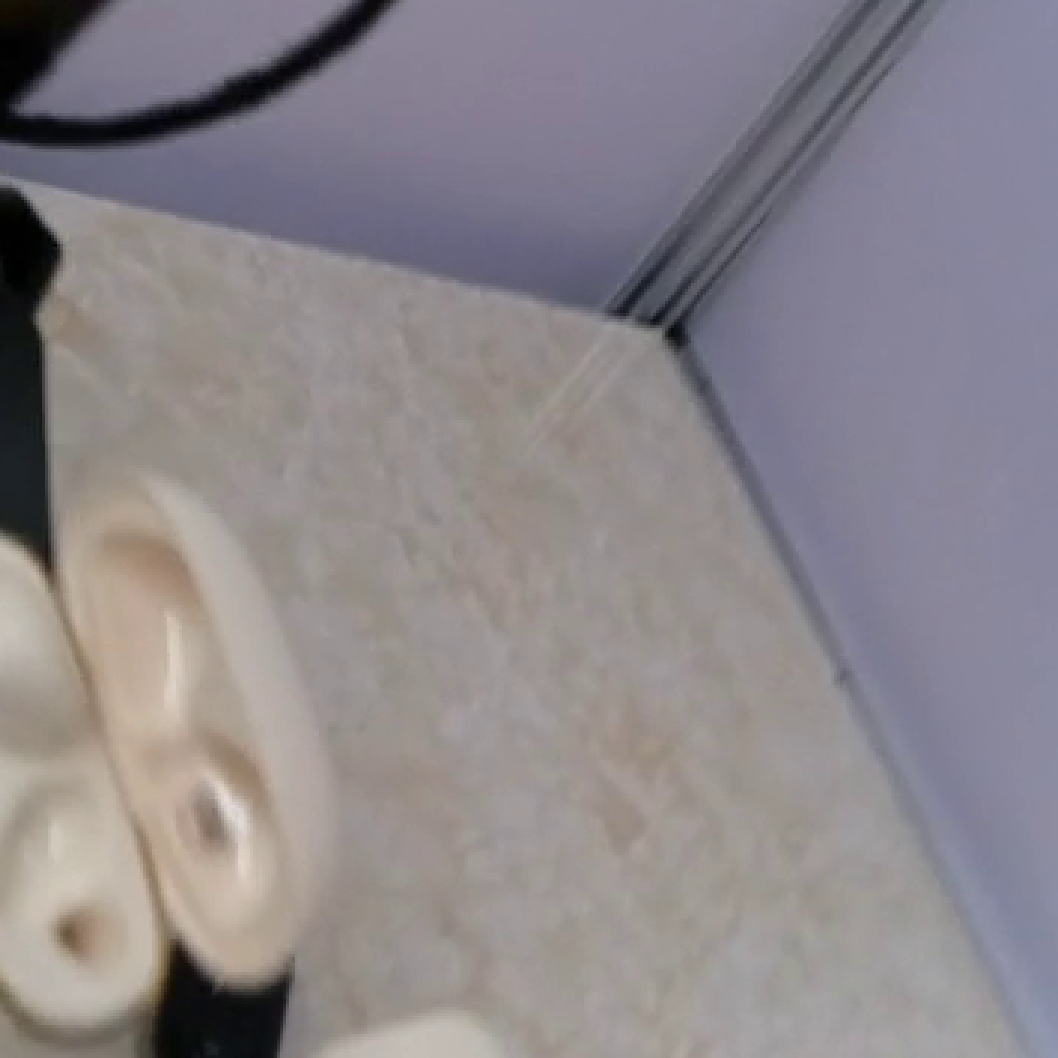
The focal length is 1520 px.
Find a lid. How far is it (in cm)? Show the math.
Location: (219, 752)
Edge pixels: (130, 481), (288, 965)
Apparent span = sqrt((288 - 130)^2 + (965 - 481)^2) = 509 px
True span ≈ 5.0 cm
Depth = focal length * true span / apparent span = 1520 * 5.0 / 509 = 14.9 cm
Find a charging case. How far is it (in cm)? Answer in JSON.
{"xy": [19, 904], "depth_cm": 13.6}
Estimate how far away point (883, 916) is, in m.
0.652
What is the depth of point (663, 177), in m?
0.919
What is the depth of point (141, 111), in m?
0.758
